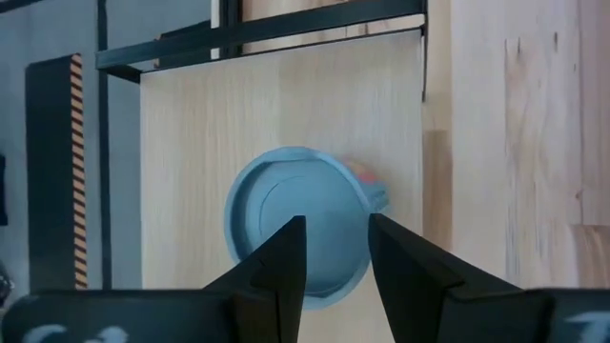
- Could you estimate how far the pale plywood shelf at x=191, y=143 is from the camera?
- about 8.2 inches
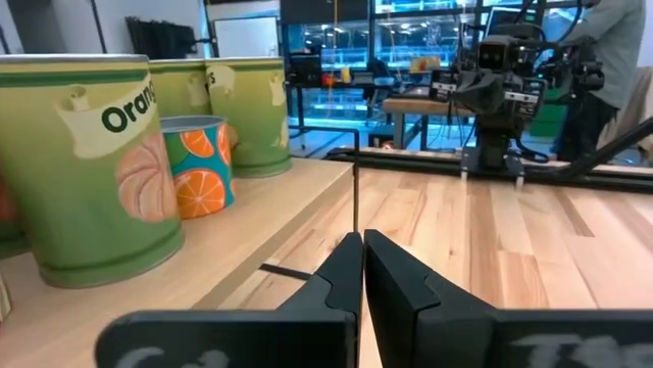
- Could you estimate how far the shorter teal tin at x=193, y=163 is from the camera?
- about 8.1 inches
